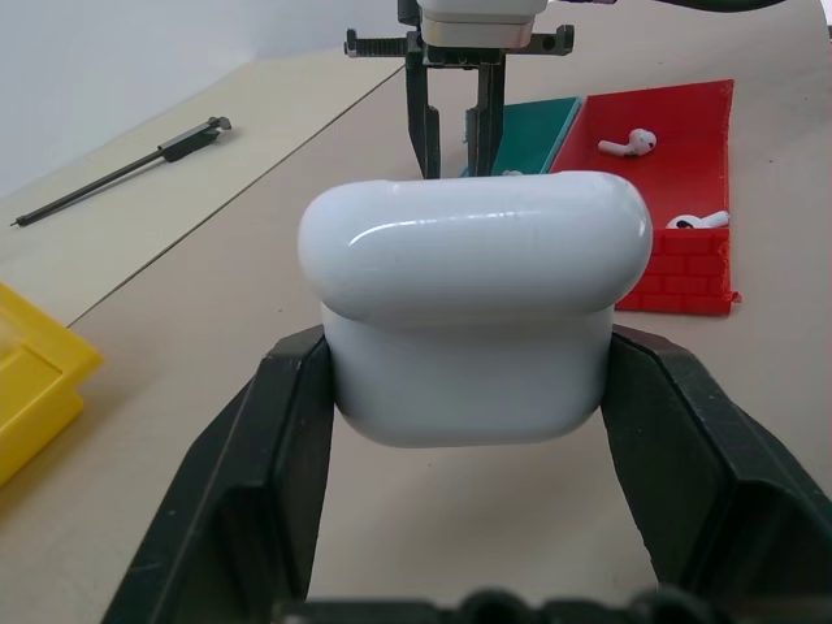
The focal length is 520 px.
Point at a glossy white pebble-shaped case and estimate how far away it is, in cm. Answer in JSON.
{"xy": [469, 291], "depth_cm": 7.1}
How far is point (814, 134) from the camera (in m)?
0.25
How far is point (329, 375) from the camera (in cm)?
9.1
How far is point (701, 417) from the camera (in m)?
0.07
